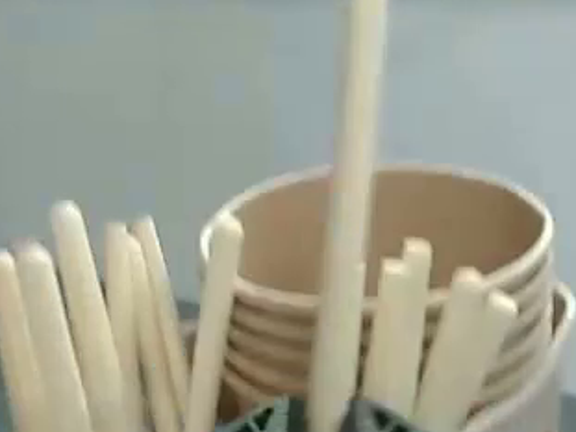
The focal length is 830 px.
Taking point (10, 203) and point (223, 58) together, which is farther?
point (10, 203)

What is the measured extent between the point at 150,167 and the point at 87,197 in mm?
70

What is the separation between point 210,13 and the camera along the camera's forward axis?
0.489 metres

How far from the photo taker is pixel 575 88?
1.242 feet

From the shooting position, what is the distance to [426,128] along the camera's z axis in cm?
43.1

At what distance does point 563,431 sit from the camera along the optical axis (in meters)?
0.403

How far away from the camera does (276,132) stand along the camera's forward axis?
48.9 centimetres

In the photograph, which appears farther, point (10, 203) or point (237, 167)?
point (10, 203)

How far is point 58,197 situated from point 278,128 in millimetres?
209

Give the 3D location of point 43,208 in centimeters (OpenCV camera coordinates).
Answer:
(-17.6, -0.5, 63.4)

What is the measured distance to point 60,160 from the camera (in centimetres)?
60.6

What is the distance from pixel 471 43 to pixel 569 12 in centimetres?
5.0

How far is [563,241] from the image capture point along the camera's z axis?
0.405 m

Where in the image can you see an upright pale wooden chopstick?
(367, 65)

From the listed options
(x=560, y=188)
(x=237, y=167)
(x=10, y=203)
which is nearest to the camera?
(x=560, y=188)

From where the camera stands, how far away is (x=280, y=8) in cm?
46.0

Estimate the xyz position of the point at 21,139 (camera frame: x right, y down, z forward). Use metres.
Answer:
(-0.187, -0.053, 0.623)

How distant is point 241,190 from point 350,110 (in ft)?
1.302
